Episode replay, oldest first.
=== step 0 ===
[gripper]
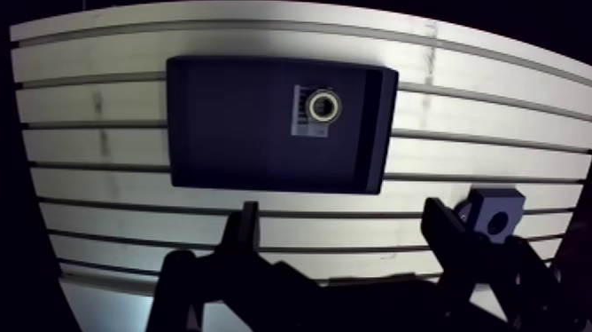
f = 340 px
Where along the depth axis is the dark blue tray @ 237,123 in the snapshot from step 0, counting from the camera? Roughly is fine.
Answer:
0.33 m.
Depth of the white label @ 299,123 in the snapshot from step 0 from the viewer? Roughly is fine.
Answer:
0.33 m.
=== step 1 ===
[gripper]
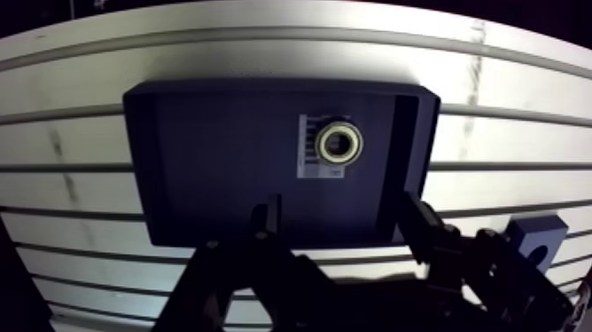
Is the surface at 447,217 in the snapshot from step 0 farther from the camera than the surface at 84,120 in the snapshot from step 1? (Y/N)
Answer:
N.
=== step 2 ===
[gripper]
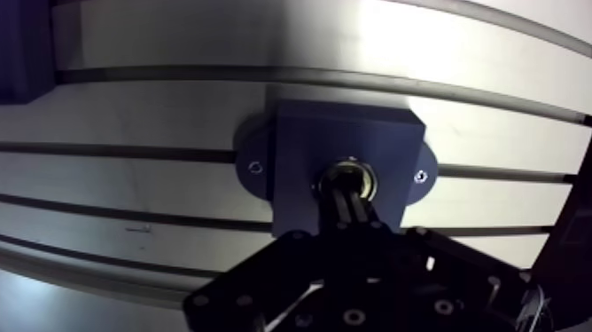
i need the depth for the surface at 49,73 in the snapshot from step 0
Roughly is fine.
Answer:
0.29 m.
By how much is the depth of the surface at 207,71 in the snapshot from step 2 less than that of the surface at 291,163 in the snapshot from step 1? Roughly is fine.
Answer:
0.08 m.
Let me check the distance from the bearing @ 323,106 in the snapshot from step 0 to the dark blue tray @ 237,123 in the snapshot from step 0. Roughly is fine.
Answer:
0.08 m.
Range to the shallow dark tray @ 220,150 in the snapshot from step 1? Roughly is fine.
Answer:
0.25 m.
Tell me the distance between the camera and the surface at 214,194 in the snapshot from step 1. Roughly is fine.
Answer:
0.26 m.
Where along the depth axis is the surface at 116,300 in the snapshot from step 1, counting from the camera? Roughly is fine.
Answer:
0.33 m.
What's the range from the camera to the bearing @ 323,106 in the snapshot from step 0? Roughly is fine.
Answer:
0.32 m.
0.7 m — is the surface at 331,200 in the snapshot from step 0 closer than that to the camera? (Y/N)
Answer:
Y.
